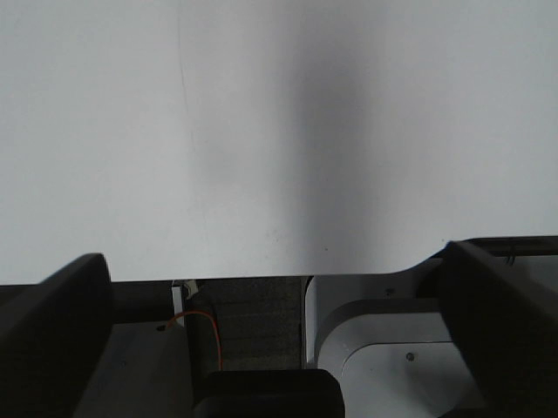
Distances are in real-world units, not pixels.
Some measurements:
Operator: Can you measure point (253, 70) to point (170, 154)?
Robot: 6.9cm
Operator: What's the distance to point (153, 50) from the camera position?
Robot: 24.5cm
Operator: What's the z-distance of point (170, 154) from the camera?
Robot: 25.4cm
Operator: I need the actual distance from point (293, 138) to point (459, 273), not the on-screen one.
Robot: 15.5cm
Operator: Tell me the distance from the camera to point (245, 196).
Robot: 25.8cm
Operator: which one is more distant point (459, 273) or point (199, 178)
Robot: point (199, 178)
Operator: In this picture, how far from the camera is point (253, 70)?
Robot: 24.8cm
